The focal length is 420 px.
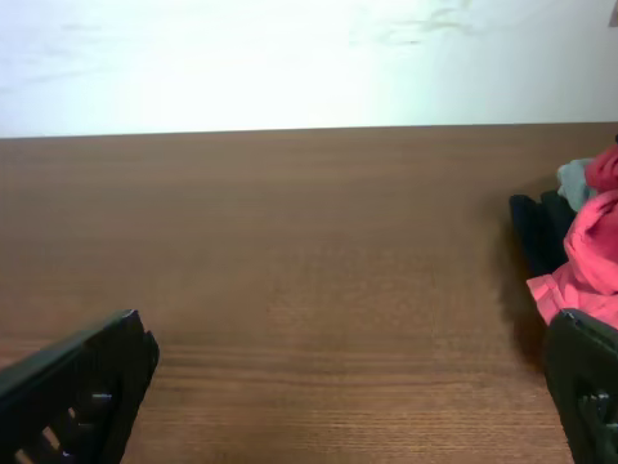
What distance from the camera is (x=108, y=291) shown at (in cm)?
36.9

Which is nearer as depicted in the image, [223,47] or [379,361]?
[379,361]

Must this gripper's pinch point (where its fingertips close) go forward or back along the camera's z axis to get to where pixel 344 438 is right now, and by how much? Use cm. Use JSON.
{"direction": "forward", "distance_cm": 15.0}

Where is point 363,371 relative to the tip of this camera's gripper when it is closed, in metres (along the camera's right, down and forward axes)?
(0.029, 0.060, 0.186)

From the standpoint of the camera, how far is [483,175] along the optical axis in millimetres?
469

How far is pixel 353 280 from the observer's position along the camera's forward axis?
0.35 metres

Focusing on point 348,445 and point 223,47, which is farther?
point 223,47

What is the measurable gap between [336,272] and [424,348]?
10.3cm

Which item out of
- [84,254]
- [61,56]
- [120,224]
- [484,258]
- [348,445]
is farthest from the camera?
[61,56]

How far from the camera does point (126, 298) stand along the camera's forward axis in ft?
1.18

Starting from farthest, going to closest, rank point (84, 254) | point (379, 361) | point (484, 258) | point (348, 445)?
1. point (84, 254)
2. point (484, 258)
3. point (379, 361)
4. point (348, 445)

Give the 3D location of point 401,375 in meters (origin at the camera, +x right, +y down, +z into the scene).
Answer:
(0.062, 0.096, 0.275)

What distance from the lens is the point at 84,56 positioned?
1.876 ft

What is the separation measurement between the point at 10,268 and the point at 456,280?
0.40m

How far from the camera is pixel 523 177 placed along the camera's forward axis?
45.9 cm

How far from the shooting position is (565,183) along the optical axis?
0.35 m

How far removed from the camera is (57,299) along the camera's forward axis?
0.37 meters

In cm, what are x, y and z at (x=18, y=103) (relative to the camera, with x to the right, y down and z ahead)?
(-40.7, -18.1, 62.1)

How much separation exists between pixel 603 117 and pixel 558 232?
36.6 centimetres

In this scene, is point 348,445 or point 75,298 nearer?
point 348,445

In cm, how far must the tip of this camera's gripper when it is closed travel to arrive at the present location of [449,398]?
19.5

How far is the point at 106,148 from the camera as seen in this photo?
0.61 meters

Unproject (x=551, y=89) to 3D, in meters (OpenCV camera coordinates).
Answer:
(0.335, -0.196, 0.544)

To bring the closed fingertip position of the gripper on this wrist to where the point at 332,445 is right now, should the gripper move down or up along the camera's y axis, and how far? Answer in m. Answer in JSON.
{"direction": "down", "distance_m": 0.090}

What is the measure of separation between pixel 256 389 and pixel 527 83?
523mm

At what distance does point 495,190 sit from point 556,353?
0.39 meters

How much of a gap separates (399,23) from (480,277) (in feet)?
1.14
